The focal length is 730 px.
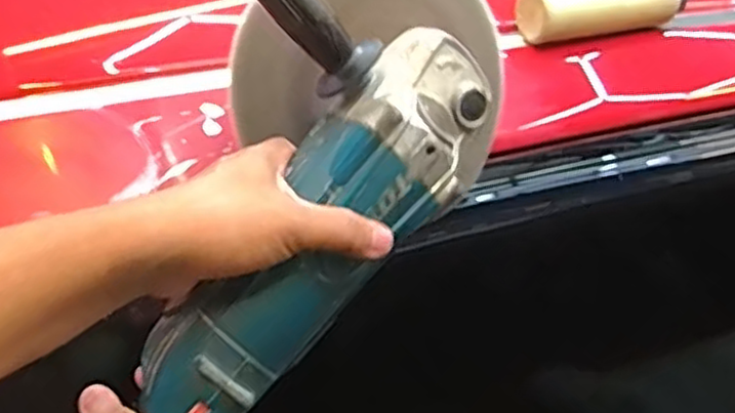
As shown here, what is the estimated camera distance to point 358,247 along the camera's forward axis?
417mm

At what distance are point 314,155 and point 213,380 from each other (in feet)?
0.471

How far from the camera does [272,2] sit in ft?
1.380

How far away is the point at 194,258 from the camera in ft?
1.247

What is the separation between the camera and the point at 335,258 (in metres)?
0.434

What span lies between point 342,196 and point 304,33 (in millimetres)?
100

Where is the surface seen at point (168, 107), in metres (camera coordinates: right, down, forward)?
(-0.162, -0.081, 0.588)

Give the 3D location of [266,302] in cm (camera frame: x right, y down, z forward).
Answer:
(-5.9, 5.5, 42.5)

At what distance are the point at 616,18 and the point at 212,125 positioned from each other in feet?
1.255

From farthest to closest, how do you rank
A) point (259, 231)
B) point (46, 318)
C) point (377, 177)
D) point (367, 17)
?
point (367, 17) > point (377, 177) > point (259, 231) > point (46, 318)

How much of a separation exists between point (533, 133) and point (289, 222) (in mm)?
325

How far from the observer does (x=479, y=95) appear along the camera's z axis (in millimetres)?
485

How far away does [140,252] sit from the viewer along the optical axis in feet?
1.187

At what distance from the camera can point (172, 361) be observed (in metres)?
0.419

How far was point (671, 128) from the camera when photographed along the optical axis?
680 millimetres

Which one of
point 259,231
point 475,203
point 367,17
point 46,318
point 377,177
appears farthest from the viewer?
point 475,203

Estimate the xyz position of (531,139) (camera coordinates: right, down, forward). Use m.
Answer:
(0.143, -0.059, 0.643)

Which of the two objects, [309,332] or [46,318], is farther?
[309,332]

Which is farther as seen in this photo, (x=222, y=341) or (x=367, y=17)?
(x=367, y=17)

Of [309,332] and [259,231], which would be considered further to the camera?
[309,332]

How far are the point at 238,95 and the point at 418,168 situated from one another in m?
0.156

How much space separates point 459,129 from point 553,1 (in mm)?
242

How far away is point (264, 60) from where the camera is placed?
0.516 metres
